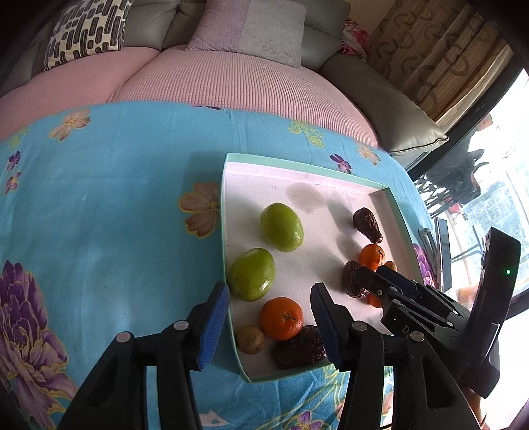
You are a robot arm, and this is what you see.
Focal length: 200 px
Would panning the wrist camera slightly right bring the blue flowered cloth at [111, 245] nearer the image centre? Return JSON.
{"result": "no"}
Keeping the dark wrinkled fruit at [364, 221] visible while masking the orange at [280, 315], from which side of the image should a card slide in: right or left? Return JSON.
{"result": "left"}
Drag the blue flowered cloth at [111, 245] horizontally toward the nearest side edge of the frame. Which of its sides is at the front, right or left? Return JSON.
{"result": "left"}
